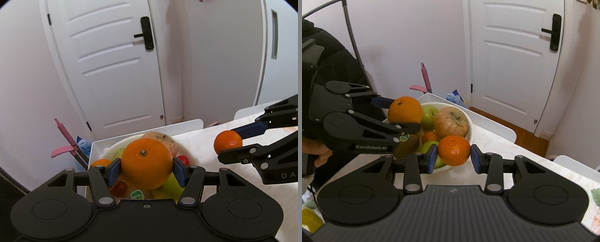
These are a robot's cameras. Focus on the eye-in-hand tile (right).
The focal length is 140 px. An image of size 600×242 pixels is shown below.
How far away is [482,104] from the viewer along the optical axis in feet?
4.868

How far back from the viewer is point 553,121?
100.3 cm

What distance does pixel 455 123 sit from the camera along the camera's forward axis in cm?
26.1

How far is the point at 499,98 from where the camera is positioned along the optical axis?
4.245 feet

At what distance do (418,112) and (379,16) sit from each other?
2.302 ft

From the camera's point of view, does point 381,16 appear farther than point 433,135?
Yes

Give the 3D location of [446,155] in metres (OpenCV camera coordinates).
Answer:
(-0.007, 0.039, 0.129)

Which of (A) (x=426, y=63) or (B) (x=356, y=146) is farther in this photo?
(A) (x=426, y=63)

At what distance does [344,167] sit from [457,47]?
117.3cm

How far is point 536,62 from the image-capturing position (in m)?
0.854

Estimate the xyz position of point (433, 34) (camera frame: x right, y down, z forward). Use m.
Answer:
(-0.135, -0.578, 0.867)

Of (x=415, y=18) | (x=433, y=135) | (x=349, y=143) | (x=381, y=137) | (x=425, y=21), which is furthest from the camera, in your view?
(x=425, y=21)

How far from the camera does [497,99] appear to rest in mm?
1318

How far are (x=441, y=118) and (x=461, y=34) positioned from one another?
1.090 meters

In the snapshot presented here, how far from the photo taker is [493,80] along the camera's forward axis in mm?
1217

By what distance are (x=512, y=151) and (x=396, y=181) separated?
24.9 centimetres

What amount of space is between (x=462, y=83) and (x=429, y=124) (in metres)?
1.145

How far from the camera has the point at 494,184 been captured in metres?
0.060

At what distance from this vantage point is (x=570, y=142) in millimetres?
552

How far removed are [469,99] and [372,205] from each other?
1534 mm

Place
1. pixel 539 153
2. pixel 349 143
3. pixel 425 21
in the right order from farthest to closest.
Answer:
pixel 539 153 > pixel 425 21 > pixel 349 143

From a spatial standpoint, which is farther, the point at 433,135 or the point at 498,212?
the point at 433,135

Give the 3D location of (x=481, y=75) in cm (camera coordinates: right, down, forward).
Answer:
(27.0, -38.6, 127.5)
